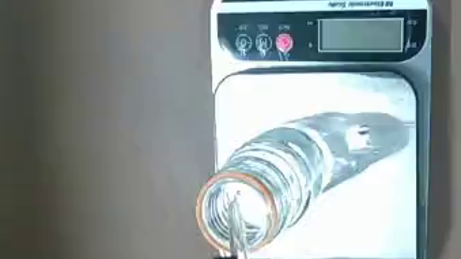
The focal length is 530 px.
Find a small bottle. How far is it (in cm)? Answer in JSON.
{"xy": [265, 186], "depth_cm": 25.7}
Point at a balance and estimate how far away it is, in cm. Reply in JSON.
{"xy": [298, 49], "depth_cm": 35.4}
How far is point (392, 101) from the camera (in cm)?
33.0
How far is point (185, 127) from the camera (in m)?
0.41
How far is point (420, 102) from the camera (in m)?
0.33
